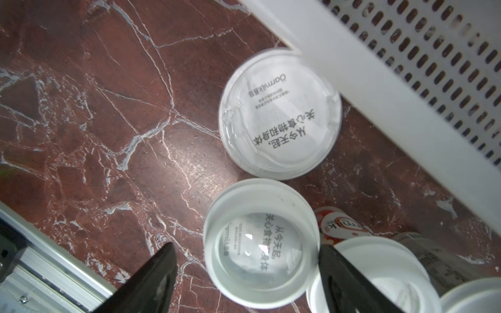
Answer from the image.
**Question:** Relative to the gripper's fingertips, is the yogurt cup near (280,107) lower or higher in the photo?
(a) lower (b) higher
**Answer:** b

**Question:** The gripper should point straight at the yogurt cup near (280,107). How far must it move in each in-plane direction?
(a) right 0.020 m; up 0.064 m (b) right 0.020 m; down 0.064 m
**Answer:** a

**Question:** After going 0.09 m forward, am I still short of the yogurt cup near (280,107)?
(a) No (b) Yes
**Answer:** a

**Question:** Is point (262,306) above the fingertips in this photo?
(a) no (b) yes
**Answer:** a

